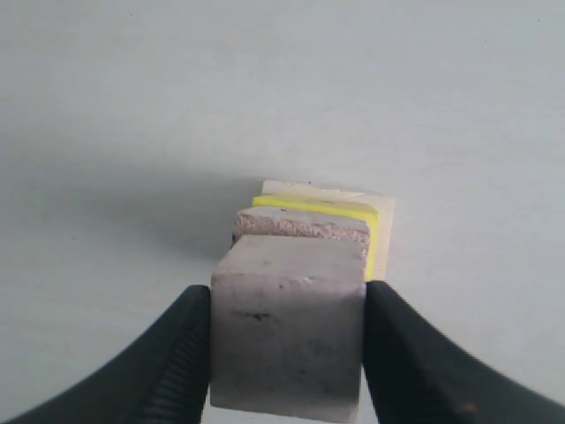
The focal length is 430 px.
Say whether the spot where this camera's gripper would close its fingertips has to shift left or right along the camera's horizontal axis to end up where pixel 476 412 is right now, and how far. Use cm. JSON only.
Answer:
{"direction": "right", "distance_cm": 2.5}

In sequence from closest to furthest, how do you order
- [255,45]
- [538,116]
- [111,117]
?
[538,116], [255,45], [111,117]

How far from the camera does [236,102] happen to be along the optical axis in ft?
1.17

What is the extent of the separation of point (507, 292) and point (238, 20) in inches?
11.49

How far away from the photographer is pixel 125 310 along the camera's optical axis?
1.250ft

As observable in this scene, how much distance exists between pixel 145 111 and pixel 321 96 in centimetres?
15.1

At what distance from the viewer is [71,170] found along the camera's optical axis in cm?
38.7

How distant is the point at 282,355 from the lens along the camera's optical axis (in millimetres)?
107

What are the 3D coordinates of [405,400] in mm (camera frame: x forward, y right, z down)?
(64, 18, 30)

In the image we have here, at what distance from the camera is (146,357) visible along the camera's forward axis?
3.09 inches

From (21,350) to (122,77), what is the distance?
0.27 m

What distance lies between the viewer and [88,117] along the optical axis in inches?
15.06

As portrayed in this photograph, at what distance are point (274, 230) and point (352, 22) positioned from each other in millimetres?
239

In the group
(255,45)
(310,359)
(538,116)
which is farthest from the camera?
(255,45)

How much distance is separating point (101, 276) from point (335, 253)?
312 mm

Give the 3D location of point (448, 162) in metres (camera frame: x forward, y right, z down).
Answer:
(0.324, 0.124, -0.024)

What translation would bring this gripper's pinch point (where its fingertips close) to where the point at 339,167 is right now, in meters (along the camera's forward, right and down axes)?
(0.220, 0.044, -0.056)

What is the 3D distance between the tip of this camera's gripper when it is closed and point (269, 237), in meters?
0.04

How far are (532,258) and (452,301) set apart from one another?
64 mm

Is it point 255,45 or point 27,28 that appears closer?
point 255,45

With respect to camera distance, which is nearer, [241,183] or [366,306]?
[366,306]

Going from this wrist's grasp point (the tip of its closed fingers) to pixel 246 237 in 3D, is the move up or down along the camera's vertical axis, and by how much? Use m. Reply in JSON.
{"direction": "up", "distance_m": 0.019}

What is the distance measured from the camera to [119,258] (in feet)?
1.25

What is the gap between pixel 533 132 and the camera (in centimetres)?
31.2

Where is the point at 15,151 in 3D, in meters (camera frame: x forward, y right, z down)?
(0.398, -0.241, -0.040)

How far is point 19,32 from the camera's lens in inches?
15.51

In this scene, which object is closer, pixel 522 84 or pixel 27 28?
pixel 522 84
